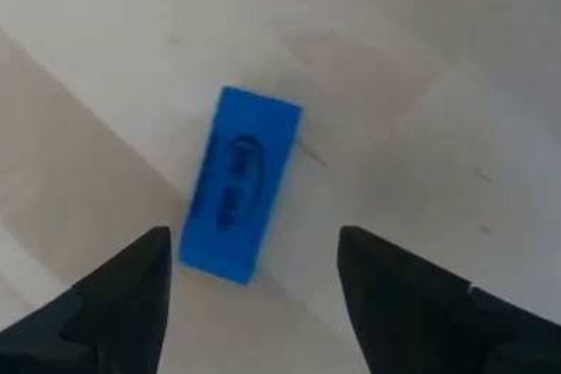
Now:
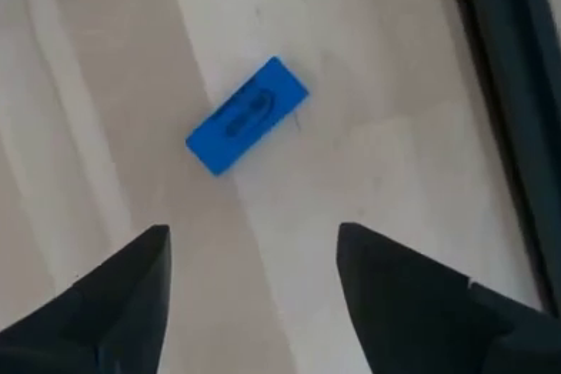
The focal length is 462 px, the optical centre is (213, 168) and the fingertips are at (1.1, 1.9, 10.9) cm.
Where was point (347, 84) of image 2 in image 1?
[350, 62]
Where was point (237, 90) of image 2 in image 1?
[204, 160]
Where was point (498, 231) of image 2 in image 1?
out of view
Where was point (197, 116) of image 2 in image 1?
[177, 221]
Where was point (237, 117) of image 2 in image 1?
[224, 196]
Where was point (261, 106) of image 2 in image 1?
[247, 166]
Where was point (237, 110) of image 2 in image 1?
[219, 188]
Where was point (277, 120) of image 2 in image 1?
[280, 171]
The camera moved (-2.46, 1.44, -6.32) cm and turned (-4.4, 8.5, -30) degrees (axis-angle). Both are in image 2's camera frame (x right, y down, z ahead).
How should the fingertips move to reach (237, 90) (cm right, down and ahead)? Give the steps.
Same point in image 1: (204, 160)
Lens distortion: small
Without the rotation = (204, 160) rotated by (4.4, -8.5, 30) degrees = (152, 104)
Parallax in x = 152 − 237 = -85 px
Pixels from centre = 152 − 213 = -61 px
Depth = (focal length × move right − pixels from centre × move ahead) ÷ parallax = (462 × (-2.46) − (-61) × (-6.32)) ÷ (-85) = (-1136.52 − 385.52) ÷ (-85) = -1522.04 ÷ (-85) = 17.9 cm
Right of the camera = (x − centre x) × depth ÷ focal length = (237 − 213) × 17.9 ÷ 462 = 0.9 cm
Down from the camera = (y − centre y) × depth ÷ focal length = (90 − 168) × 17.9 ÷ 462 = -3.0 cm
From the fingertips = (right, down, depth) − fingertips = (0.9, -3.0, 17.9) − (1.1, 1.9, 10.9) = (-0.2, -4.9, 7.0) cm
If I closed now, would that point be between the fingertips? no
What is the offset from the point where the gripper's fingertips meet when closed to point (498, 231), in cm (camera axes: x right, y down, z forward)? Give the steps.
Same point in image 1: out of view, so can't triangulate
Depth ≈ 17.5 cm
Right of the camera = (x − centre x) × depth ÷ focal length = (498 − 213) × 17.5 ÷ 462 = 10.8 cm
Down from the camera = (y − centre y) × depth ÷ focal length = (231 − 168) × 17.5 ÷ 462 = 2.4 cm
From the fingertips = (right, down, depth) − fingertips = (10.8, 2.4, 17.5) − (1.1, 1.9, 10.9) = (9.7, 0.5, 6.6) cm
If I closed now, would that point be between the fingertips? no
